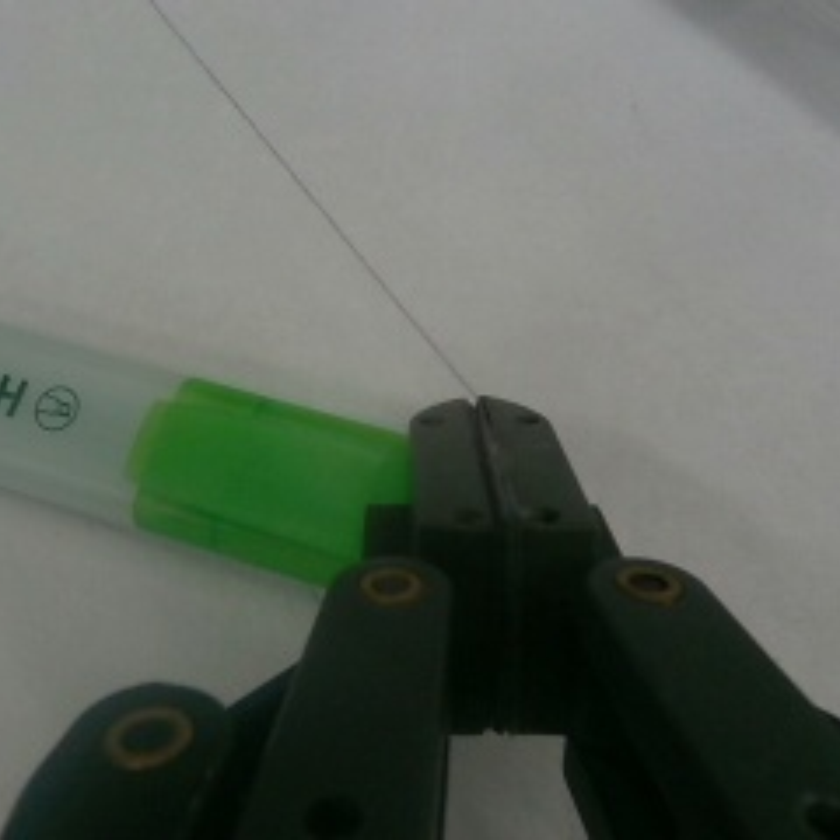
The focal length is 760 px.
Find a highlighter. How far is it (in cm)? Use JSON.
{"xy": [187, 460], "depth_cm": 10.6}
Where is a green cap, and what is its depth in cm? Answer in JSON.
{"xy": [260, 474], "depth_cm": 10.4}
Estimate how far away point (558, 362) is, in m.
0.119
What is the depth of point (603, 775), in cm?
6.9
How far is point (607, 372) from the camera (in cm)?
11.8
